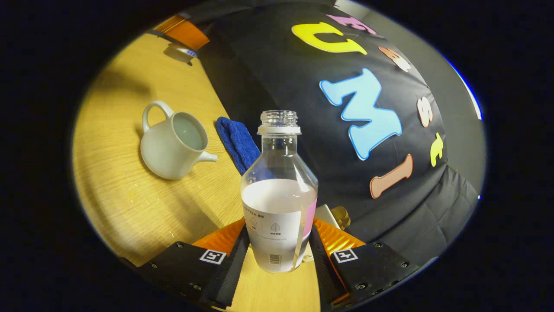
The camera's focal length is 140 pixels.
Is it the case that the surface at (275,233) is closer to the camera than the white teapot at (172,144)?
yes
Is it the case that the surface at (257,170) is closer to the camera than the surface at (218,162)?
yes
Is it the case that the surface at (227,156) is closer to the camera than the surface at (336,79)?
yes
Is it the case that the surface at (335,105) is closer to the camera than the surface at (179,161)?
no
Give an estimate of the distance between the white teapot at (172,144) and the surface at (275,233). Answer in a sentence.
The vector from the white teapot at (172,144) to the surface at (275,233) has a length of 12.4 centimetres.
